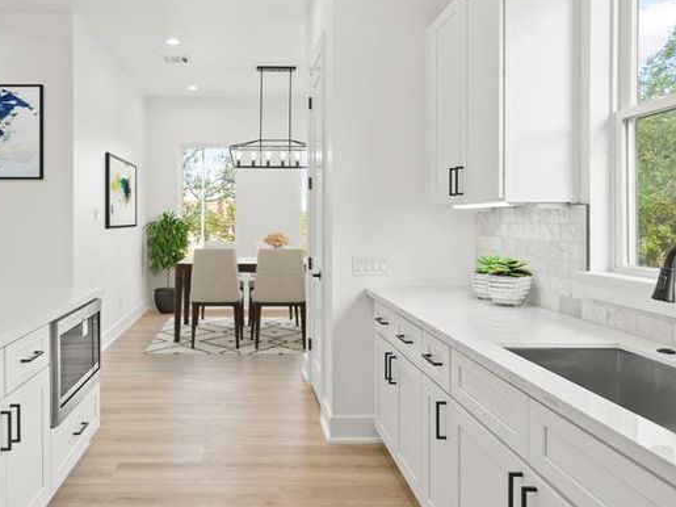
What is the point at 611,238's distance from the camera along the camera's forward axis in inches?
98.9

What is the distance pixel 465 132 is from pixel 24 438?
232 cm

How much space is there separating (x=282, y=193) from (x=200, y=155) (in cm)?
134

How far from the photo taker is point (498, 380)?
5.87 feet

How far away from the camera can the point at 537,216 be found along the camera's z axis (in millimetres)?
2899

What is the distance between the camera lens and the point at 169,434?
338 centimetres

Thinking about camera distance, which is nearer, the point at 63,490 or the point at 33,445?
the point at 33,445

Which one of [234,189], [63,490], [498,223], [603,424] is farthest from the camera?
[234,189]

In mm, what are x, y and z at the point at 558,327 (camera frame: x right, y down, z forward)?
(794, 265, 2358)

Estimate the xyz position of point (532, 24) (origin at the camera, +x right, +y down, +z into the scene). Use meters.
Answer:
(0.79, -0.96, 2.52)

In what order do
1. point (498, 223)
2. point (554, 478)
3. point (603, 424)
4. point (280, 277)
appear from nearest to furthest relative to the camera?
point (603, 424), point (554, 478), point (498, 223), point (280, 277)

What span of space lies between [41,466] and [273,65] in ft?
16.7

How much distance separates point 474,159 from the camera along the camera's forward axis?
279 cm

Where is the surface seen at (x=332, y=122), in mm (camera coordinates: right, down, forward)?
(-41, -756, 3348)

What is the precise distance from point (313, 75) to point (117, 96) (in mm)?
2897

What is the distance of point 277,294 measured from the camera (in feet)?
18.9

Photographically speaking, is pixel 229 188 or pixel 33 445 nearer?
pixel 33 445

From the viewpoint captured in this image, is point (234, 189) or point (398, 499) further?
point (234, 189)

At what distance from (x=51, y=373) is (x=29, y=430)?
279mm

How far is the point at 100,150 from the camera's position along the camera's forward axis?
541cm

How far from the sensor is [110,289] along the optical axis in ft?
19.1

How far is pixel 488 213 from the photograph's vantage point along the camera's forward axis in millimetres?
3381

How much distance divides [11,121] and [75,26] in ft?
3.15
